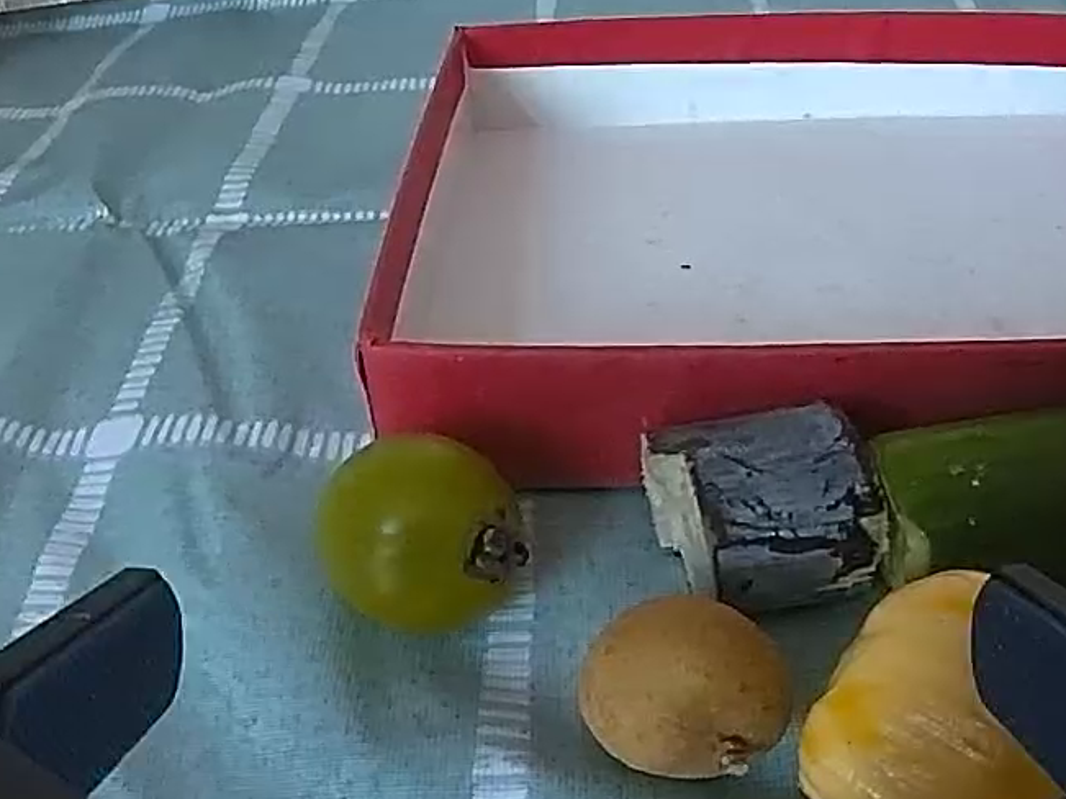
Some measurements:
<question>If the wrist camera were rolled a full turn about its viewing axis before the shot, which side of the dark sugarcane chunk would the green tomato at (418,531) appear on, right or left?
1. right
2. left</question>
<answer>2</answer>
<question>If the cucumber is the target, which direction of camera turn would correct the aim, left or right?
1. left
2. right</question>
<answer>2</answer>
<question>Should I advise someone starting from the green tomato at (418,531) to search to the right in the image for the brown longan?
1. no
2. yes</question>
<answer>2</answer>
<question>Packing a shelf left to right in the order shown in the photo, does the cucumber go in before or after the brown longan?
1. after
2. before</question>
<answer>1</answer>
